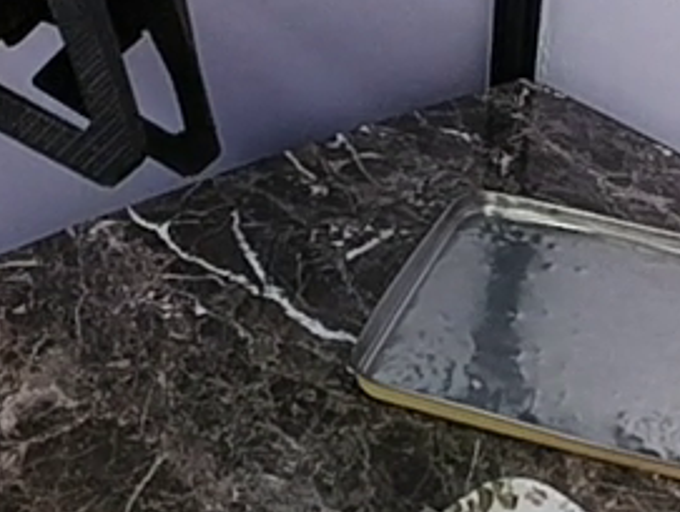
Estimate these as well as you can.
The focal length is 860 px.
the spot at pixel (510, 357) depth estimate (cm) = 41
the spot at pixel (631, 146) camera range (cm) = 60
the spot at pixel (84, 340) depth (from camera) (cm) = 44
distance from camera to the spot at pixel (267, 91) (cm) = 63
